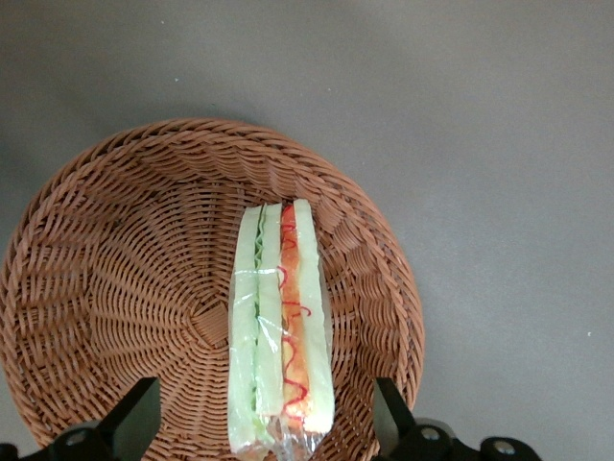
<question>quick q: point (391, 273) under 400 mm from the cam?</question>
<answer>Yes.</answer>
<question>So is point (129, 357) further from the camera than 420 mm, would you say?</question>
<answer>No.</answer>
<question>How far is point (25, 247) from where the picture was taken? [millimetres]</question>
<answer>248 mm.</answer>
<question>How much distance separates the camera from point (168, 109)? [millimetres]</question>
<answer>280 mm.</answer>
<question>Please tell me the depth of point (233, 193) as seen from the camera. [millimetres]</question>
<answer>274 mm.</answer>
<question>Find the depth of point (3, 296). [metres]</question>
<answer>0.254 m.</answer>
